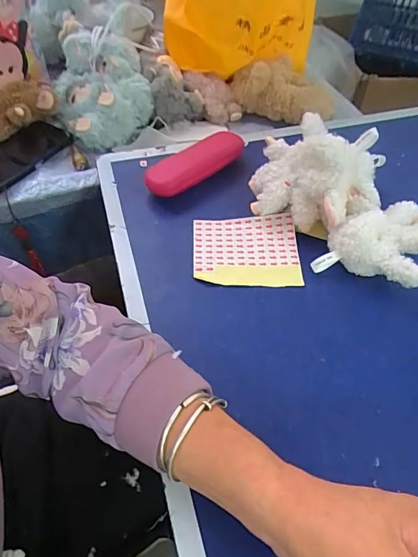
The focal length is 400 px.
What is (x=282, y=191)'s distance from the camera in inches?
18.26

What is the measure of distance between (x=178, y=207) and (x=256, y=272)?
0.445 feet

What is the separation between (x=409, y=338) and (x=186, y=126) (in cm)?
44.4

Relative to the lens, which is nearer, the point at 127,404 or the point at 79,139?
the point at 127,404

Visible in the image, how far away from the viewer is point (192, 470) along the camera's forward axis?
0.879 feet

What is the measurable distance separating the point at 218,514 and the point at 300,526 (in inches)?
3.87

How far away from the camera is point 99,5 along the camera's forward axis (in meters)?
0.690

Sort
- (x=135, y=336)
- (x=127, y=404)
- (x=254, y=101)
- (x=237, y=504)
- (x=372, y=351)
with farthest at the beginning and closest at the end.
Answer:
1. (x=254, y=101)
2. (x=372, y=351)
3. (x=135, y=336)
4. (x=127, y=404)
5. (x=237, y=504)

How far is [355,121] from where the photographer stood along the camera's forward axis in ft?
2.067

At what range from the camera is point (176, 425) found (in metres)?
0.279

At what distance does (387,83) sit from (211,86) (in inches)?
32.58

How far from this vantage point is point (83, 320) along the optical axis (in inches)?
12.92

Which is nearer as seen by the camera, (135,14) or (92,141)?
(92,141)

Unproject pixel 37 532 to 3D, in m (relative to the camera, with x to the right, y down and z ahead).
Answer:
(-0.176, 0.261, 0.404)

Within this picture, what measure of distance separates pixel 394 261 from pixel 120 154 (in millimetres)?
376

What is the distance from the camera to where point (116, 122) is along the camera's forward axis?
0.578 m

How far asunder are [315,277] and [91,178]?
334 millimetres

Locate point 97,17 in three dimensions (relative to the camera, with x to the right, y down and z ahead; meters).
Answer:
(-0.191, -0.448, 0.695)

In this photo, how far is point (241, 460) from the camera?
0.827 feet

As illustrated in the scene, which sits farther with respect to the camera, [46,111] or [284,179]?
[46,111]

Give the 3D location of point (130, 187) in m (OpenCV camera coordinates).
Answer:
(-0.101, -0.116, 0.513)

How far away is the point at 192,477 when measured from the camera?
27.0 cm

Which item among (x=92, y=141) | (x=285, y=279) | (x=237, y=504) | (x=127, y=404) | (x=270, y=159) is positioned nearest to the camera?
(x=237, y=504)
